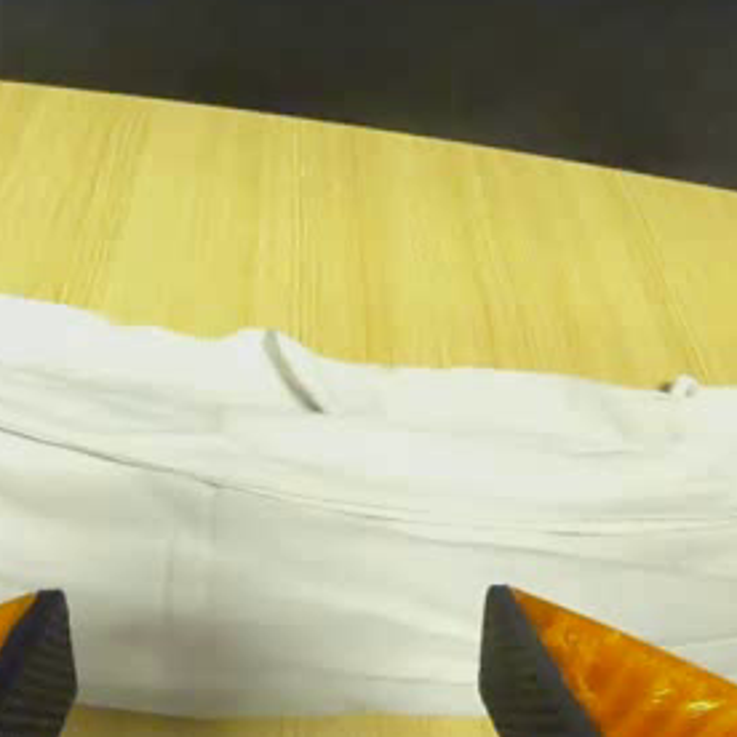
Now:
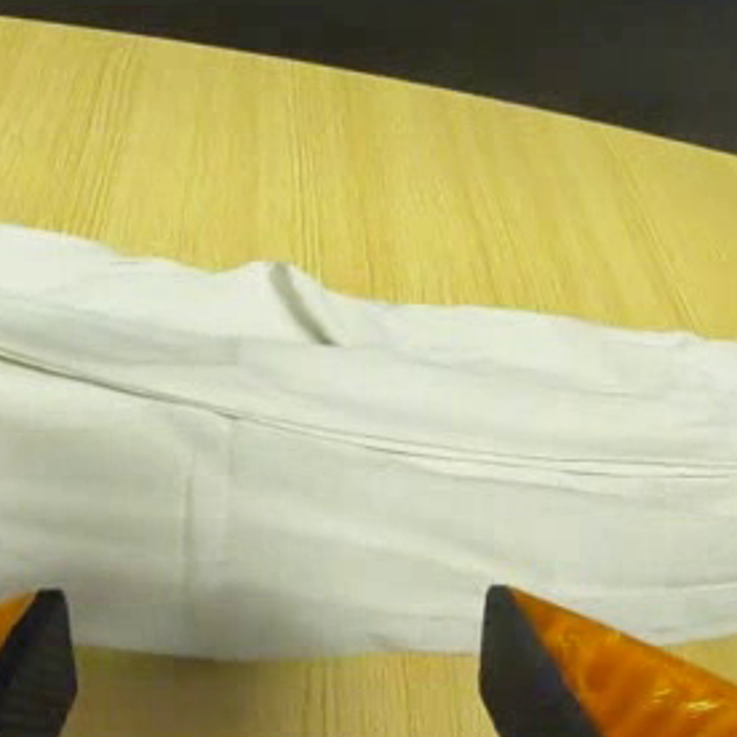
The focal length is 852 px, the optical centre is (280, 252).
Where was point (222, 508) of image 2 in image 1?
[203, 575]
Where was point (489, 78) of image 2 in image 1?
[498, 128]
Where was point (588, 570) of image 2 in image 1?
hidden
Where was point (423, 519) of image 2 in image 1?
[408, 584]
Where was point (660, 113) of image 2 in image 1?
[677, 155]
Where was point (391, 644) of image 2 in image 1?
[373, 707]
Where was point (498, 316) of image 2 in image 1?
[497, 376]
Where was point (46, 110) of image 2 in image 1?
[51, 176]
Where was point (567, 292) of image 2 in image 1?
[573, 347]
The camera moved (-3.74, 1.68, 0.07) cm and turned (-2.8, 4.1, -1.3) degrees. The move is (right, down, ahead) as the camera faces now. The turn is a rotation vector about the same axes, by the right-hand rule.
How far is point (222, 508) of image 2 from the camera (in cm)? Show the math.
In image 1: (203, 575)
Lens distortion: too large to triangulate
Depth: about 35.5 cm
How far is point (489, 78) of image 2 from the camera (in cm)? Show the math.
In image 1: (498, 128)
Lens distortion: too large to triangulate
Depth: about 62.4 cm
